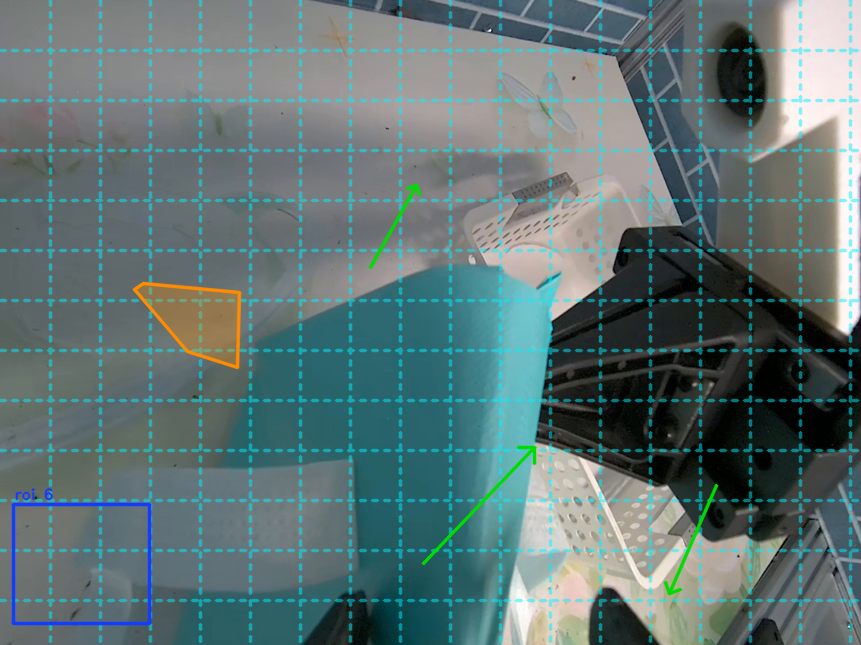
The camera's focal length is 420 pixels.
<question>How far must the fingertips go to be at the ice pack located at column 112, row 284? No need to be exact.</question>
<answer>Around 29 centimeters to the ice pack located at column 112, row 284.</answer>
